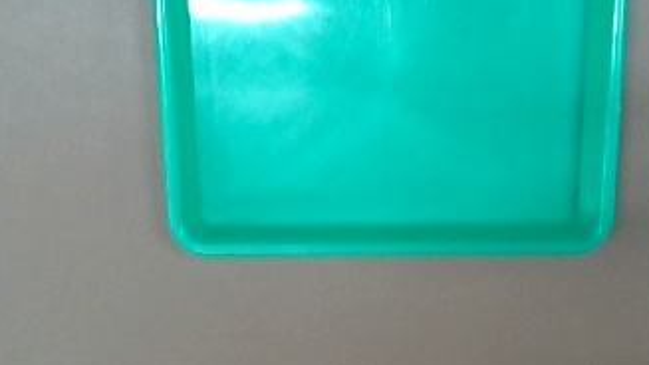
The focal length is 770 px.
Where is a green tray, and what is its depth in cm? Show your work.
Pixel: (389, 78)
Endpoints: (161, 79), (622, 79)
Span in pixels = 622 - 161 = 461 px
Physical span ≈ 33.6 cm
Distance = focal length * physical span / span in pixels = 770 * 33.6 / 461 = 56.1 cm
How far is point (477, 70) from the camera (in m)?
0.579
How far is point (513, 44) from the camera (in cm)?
57.4
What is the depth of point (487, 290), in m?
0.620
